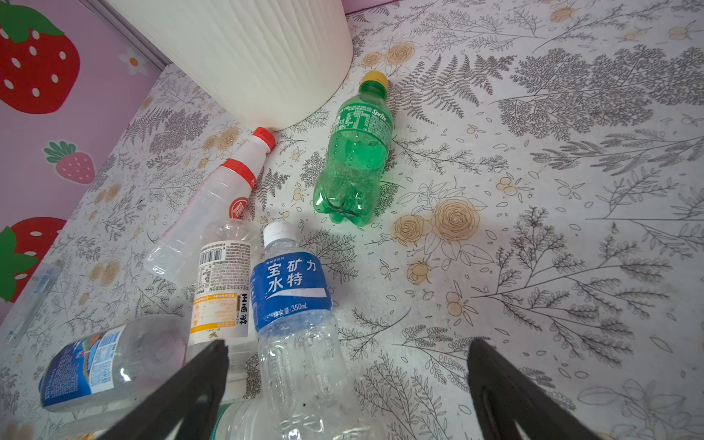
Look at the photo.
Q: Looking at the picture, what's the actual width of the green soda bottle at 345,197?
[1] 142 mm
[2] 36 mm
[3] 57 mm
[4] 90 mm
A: [3] 57 mm
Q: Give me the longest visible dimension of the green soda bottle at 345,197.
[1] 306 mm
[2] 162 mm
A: [2] 162 mm
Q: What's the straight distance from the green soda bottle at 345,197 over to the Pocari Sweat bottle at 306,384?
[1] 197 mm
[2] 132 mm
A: [2] 132 mm
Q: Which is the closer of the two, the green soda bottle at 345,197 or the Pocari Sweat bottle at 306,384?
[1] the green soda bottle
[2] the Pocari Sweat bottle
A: [2] the Pocari Sweat bottle
